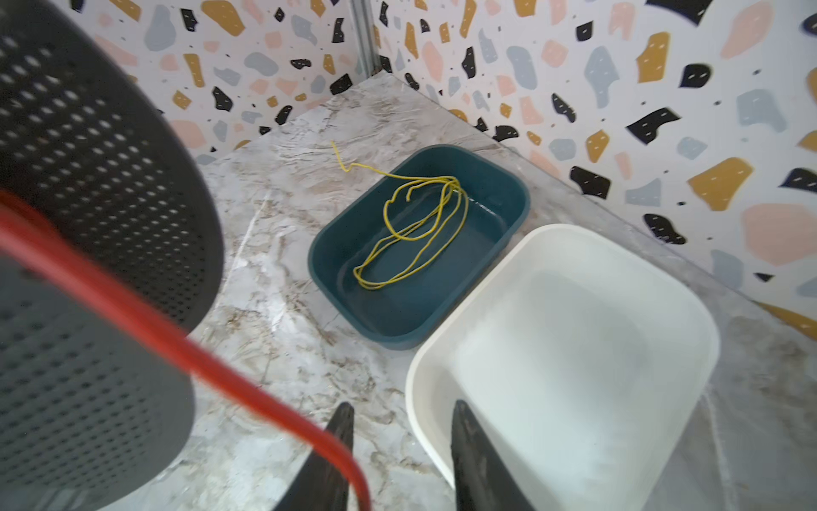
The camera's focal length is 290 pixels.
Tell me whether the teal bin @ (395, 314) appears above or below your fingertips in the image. Above
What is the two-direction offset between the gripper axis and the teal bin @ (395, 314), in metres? 0.003 to the left and 0.121 down
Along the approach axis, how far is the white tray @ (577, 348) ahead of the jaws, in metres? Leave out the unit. 0.155
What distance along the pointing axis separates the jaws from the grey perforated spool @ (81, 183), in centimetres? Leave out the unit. 3.8
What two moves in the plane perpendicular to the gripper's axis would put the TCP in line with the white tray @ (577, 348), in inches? 7.1 to the right and 4.9 down
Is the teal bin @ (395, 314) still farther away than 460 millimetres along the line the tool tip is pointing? No
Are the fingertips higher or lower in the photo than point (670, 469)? Higher
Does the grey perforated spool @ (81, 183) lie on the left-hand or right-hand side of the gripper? left
